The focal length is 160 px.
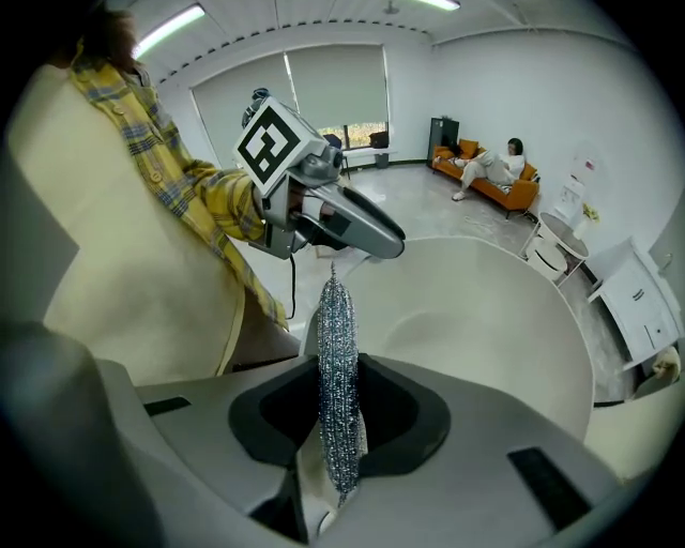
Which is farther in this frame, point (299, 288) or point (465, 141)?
point (465, 141)

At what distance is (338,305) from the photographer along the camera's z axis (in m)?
0.096

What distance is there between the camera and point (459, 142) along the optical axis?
6.599 feet

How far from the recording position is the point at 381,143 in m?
2.669

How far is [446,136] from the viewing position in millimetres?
2100

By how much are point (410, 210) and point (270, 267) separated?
5.694 ft

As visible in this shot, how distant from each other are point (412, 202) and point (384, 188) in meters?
0.605

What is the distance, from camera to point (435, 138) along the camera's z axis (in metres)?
2.280

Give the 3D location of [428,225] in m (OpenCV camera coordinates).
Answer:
(0.933, -0.521, 1.607)

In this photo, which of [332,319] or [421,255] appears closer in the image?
[332,319]

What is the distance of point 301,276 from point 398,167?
3093 millimetres

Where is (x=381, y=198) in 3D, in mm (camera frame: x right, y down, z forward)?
(546, -1053, 2137)

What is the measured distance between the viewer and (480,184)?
1642 millimetres

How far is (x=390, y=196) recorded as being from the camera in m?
2.147

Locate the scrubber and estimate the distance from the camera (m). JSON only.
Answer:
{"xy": [336, 332], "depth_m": 0.089}

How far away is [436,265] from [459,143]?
3.510 m

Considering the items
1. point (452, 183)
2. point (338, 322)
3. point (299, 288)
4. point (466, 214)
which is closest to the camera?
point (338, 322)

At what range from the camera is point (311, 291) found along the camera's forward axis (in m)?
1.231
